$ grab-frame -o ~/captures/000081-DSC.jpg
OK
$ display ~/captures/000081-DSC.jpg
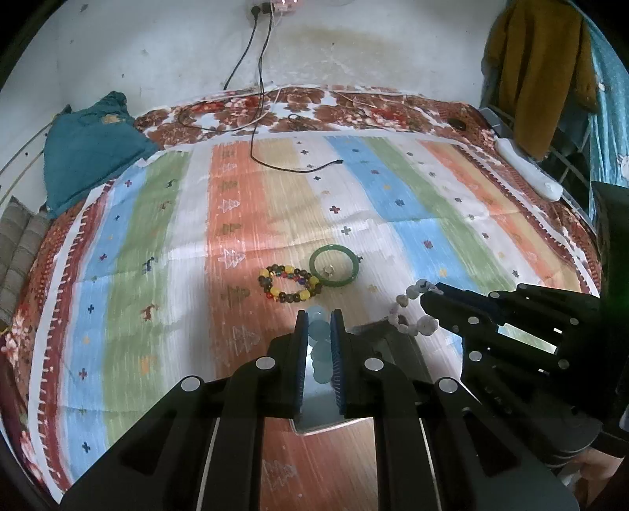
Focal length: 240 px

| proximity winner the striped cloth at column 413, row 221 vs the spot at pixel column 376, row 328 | spot at pixel column 376, row 328 |
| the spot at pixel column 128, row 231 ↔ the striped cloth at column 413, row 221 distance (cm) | 56.1 |
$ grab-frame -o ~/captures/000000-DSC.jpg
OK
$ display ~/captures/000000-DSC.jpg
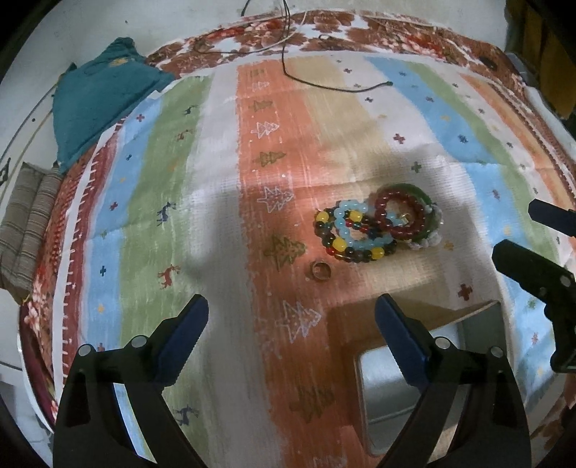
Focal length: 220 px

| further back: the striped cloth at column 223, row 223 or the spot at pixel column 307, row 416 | striped cloth at column 223, row 223 |
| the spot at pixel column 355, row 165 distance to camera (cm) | 26.3 |
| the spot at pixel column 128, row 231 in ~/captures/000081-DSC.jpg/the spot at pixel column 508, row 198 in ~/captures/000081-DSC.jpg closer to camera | spot at pixel column 128, row 231 in ~/captures/000081-DSC.jpg |
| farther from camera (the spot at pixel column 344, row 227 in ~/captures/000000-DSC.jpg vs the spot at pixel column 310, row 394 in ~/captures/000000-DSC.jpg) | spot at pixel column 344, row 227 in ~/captures/000000-DSC.jpg |
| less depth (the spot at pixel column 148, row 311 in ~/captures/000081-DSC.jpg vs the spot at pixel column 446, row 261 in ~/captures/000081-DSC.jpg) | spot at pixel column 148, row 311 in ~/captures/000081-DSC.jpg |
